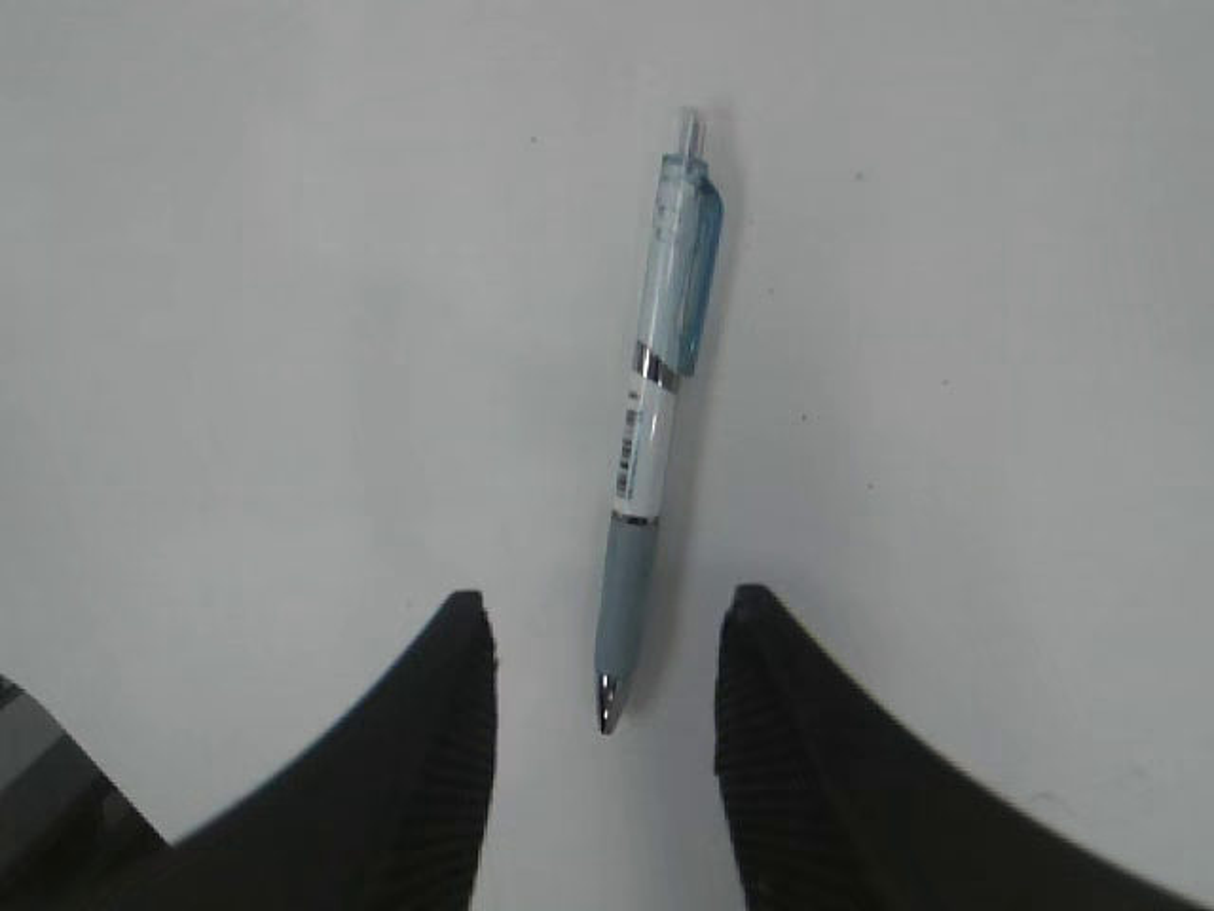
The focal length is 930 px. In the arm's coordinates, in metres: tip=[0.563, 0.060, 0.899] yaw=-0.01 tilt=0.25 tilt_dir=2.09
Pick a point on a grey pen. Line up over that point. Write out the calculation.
Grey pen: pixel (685, 236)
Going straight down, the gripper lands at: (648, 440)
Gap right in the picture: about 0.008 m
Gap up in the picture: about 0.047 m
Picture right, in the arm's axes = (cos(yaw), sin(yaw)) = (cos(-0.01), sin(-0.01)) = (1.000, -0.010)
Picture up, in the arm's axes = (-sin(yaw), cos(yaw)) = (0.010, 1.000)
Move = gap right * picture right + gap up * picture up = 0.008 * (1.000, -0.010) + 0.047 * (0.010, 1.000) = (0.008, 0.047) m
New position = tip + move = (0.563, 0.060) + (0.008, 0.047) = (0.571, 0.107) m
Length of the move = sqrt(0.008^2 + 0.047^2) = 0.048 m
Lined up to begin with (within 0.02 m)? 0.048 >= 0.02, so no
